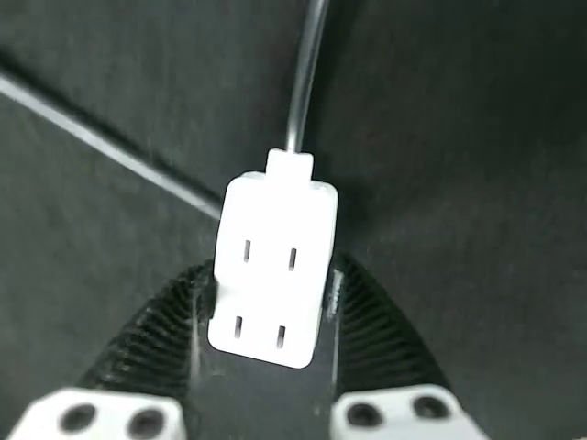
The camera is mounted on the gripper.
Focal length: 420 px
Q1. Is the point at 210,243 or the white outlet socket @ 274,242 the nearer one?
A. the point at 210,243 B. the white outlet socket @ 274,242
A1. B

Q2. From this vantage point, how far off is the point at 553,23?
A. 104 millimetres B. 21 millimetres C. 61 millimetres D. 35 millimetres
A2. A

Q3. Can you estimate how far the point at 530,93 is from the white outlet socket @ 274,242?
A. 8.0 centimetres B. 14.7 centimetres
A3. A

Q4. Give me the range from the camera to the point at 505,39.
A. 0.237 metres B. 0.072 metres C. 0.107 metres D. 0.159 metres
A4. C

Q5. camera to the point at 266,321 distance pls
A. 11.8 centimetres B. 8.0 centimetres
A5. A

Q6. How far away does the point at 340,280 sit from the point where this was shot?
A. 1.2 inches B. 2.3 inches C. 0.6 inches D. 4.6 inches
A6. D

